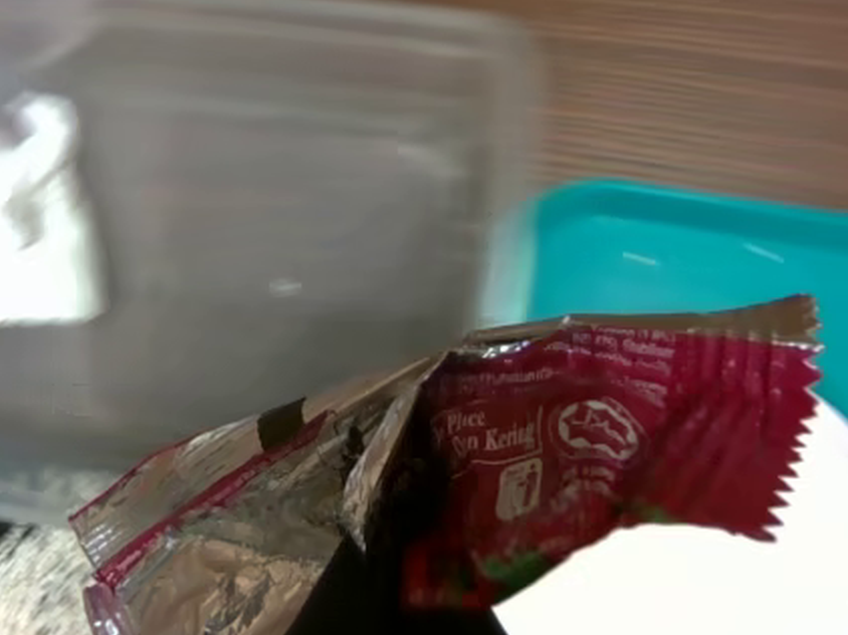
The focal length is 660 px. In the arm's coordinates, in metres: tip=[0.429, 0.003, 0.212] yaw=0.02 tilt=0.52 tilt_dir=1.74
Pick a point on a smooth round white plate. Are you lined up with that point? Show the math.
Smooth round white plate: at (676, 595)
Going straight down, the gripper lands at: (437, 405)
Offset right in the picture ≈ 0.108 m
Offset up in the picture ≈ -0.084 m
Picture right, in the arm's axes = (cos(yaw), sin(yaw)) = (cos(0.02), sin(0.02)) = (1.000, 0.020)
Picture up, in the arm's axes = (-sin(yaw), cos(yaw)) = (-0.020, 1.000)
Move = offset right · picture right + offset up · picture up = 0.108 · (1.000, 0.020) + (-0.084) · (-0.020, 1.000) = (0.110, -0.082) m
Target = tip + move = (0.429, 0.003) + (0.110, -0.082) = (0.539, -0.079) m
Length of the move = √(0.110² + (-0.082)²) = 0.137 m
Lined up (within 0.02 m)? 0.137 ≥ 0.02, so no
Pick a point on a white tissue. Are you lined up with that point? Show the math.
White tissue: at (11, 266)
Going straight down, the gripper lands at: (437, 405)
Offset right in the picture ≈ -0.201 m
Offset up in the picture ≈ 0.065 m
Picture right, in the arm's axes = (cos(yaw), sin(yaw)) = (cos(0.02), sin(0.02)) = (1.000, 0.020)
Picture up, in the arm's axes = (-sin(yaw), cos(yaw)) = (-0.020, 1.000)
Move = offset right · picture right + offset up · picture up = -0.201 · (1.000, 0.020) + 0.065 · (-0.020, 1.000) = (-0.202, 0.061) m
Target = tip + move = (0.429, 0.003) + (-0.202, 0.061) = (0.227, 0.064) m
Length of the move = √((-0.202)² + 0.061²) = 0.211 m
Lined up (within 0.02 m)? 0.211 ≥ 0.02, so no
